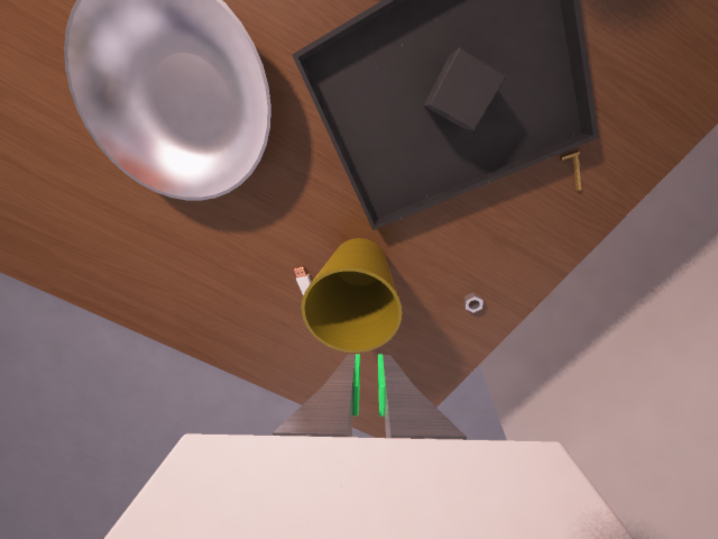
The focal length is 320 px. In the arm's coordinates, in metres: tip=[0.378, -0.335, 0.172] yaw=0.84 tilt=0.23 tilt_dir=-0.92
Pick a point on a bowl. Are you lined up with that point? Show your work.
Bowl: at (169, 92)
Going straight down, the gripper lands at: (378, 223)
Offset right in the picture ≈ -0.200 m
Offset up in the picture ≈ 0.128 m
Picture right, in the arm's axes = (cos(yaw), sin(yaw)) = (cos(0.84), sin(0.84)) = (0.667, 0.745)
Picture up, in the arm's axes = (-sin(yaw), cos(yaw)) = (-0.745, 0.667)
Move = offset right * picture right + offset up * picture up = -0.200 * (0.667, 0.745) + 0.128 * (-0.745, 0.667) = (-0.229, -0.064) m
Target = tip + move = (0.378, -0.335) + (-0.229, -0.064) = (0.149, -0.399) m
Distance to move = sqrt((-0.229)^2 + (-0.064)^2) = 0.238 m
Lined up (within 0.02 m)? 0.238 >= 0.02, so no
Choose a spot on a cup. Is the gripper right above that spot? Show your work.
Cup: at (353, 299)
Going straight down, the gripper lands at: (378, 223)
Offset right in the picture ≈ -0.026 m
Offset up in the picture ≈ -0.079 m
Picture right, in the arm's axes = (cos(yaw), sin(yaw)) = (cos(0.84), sin(0.84)) = (0.667, 0.745)
Picture up, in the arm's axes = (-sin(yaw), cos(yaw)) = (-0.745, 0.667)
Move = offset right * picture right + offset up * picture up = -0.026 * (0.667, 0.745) + (-0.079) * (-0.745, 0.667) = (0.042, -0.072) m
Target = tip + move = (0.378, -0.335) + (0.042, -0.072) = (0.420, -0.407) m
Distance to move = sqrt(0.042^2 + (-0.072)^2) = 0.083 m
Lined up (within 0.02 m)? 0.083 >= 0.02, so no
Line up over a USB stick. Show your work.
USB stick: at (302, 279)
Going straight down, the gripper lands at: (378, 223)
Offset right in the picture ≈ -0.089 m
Offset up in the picture ≈ -0.066 m
Picture right, in the arm's axes = (cos(yaw), sin(yaw)) = (cos(0.84), sin(0.84)) = (0.667, 0.745)
Picture up, in the arm's axes = (-sin(yaw), cos(yaw)) = (-0.745, 0.667)
Move = offset right * picture right + offset up * picture up = -0.089 * (0.667, 0.745) + (-0.066) * (-0.745, 0.667) = (-0.010, -0.110) m
Target = tip + move = (0.378, -0.335) + (-0.010, -0.110) = (0.368, -0.445) m
Distance to move = sqrt((-0.010)^2 + (-0.110)^2) = 0.110 m
Lined up to begin with (within 0.02 m)? 0.110 >= 0.02, so no
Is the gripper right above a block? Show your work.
Block: at (465, 89)
Going straight down, the gripper lands at: (378, 223)
Offset right in the picture ≈ 0.067 m
Offset up in the picture ≈ 0.126 m
Picture right, in the arm's axes = (cos(yaw), sin(yaw)) = (cos(0.84), sin(0.84)) = (0.667, 0.745)
Picture up, in the arm's axes = (-sin(yaw), cos(yaw)) = (-0.745, 0.667)
Move = offset right * picture right + offset up * picture up = 0.067 * (0.667, 0.745) + 0.126 * (-0.745, 0.667) = (-0.049, 0.134) m
Target = tip + move = (0.378, -0.335) + (-0.049, 0.134) = (0.329, -0.201) m
Distance to move = sqrt((-0.049)^2 + 0.134^2) = 0.143 m
Lined up (within 0.02 m)? 0.143 >= 0.02, so no
